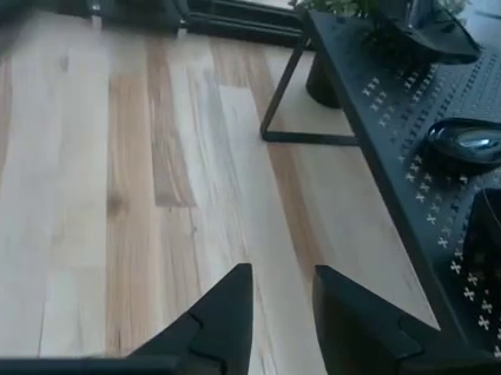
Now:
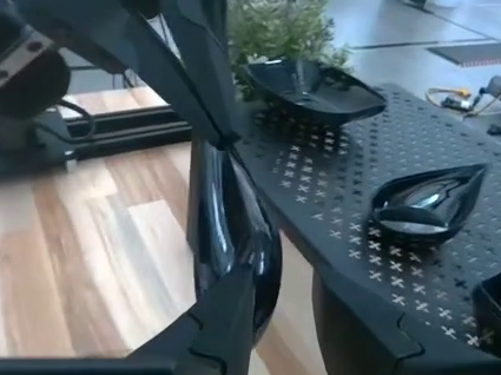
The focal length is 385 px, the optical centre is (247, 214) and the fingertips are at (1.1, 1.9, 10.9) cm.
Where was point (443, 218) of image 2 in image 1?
[483, 158]
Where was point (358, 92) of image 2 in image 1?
[458, 37]
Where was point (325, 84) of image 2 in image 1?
[433, 22]
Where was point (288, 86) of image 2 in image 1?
[399, 12]
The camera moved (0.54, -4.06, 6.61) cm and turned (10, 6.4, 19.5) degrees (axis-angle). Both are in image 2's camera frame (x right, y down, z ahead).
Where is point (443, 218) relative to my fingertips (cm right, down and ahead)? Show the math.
In image 1: (483, 158)
Lens distortion: small
Without the rotation = (483, 158) rotated by (-10, -6.4, -19.5) degrees = (405, 163)
Parallax in y = 163 − 218 = -55 px
Pixels from centre = 163 − 214 = -51 px
Depth = (focal length × move down − pixels from centre × move ahead) ÷ parallax = (385 × (-4.06) − (-51) × 6.61) ÷ (-55) = (-1563.1 − (-337.11)) ÷ (-55) = -1225.99 ÷ (-55) = 22.3 cm
Right of the camera = (x − centre x) × depth ÷ focal length = (443 − 247) × 22.3 ÷ 385 = 11.4 cm
Down from the camera = (y − centre y) × depth ÷ focal length = (218 − 214) × 22.3 ÷ 385 = 0.2 cm
From the fingertips = (right, down, depth) − fingertips = (11.4, 0.2, 22.3) − (1.1, 1.9, 10.9) = (10.3, -1.7, 11.4) cm
Between the fingers? no
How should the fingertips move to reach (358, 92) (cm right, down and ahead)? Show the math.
In image 1: (458, 37)
Lens distortion: small, but the shift is too small to rely on once the turn is undone
Estimated depth ≈ 28.9 cm
Right of the camera = (x − centre x) × depth ÷ focal length = (358 − 247) × 28.9 ÷ 385 = 8.3 cm
Down from the camera = (y − centre y) × depth ÷ focal length = (92 − 214) × 28.9 ÷ 385 = -9.2 cm
From the fingertips = (right, down, depth) − fingertips = (8.3, -9.2, 28.9) − (1.1, 1.9, 10.9) = (7.2, -11.1, 18.0) cm
Between the fingers? no
